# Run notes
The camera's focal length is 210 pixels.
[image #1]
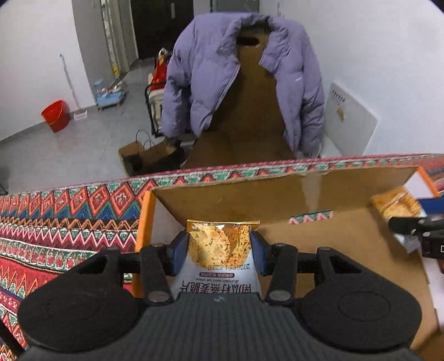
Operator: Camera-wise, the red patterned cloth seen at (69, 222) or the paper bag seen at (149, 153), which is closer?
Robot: the red patterned cloth
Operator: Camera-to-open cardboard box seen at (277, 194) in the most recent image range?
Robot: ~7.3 inches
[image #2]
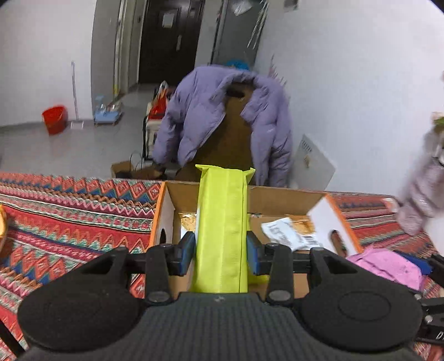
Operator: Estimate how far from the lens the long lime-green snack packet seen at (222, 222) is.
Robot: ~5.5 inches
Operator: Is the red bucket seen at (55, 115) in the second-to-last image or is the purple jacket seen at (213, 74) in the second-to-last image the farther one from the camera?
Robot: the red bucket
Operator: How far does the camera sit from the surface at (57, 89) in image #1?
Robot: ~65.0 inches
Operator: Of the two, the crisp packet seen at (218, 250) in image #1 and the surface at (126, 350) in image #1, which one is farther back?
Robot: the crisp packet seen at (218, 250) in image #1
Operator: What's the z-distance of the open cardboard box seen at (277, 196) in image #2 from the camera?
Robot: ~15.1 inches
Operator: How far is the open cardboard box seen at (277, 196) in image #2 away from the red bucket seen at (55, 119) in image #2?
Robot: ~103.5 inches
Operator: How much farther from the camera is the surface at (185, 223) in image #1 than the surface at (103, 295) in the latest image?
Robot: 5.8 inches
